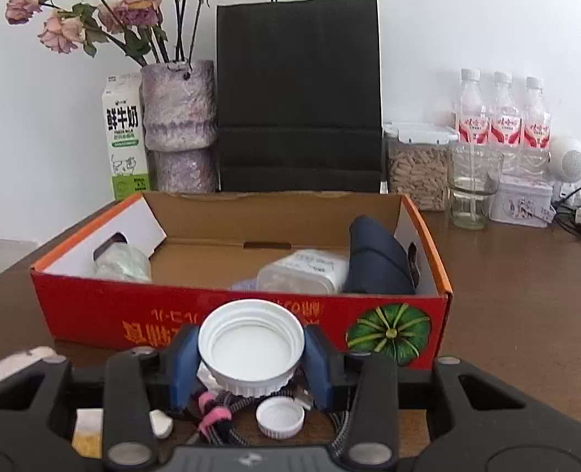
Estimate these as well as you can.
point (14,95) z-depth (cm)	79
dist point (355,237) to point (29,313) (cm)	34
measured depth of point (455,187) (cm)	57
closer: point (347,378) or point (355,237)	point (347,378)
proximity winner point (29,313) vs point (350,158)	point (29,313)
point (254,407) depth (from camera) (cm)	26
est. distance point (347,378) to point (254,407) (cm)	19
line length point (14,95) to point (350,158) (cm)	81
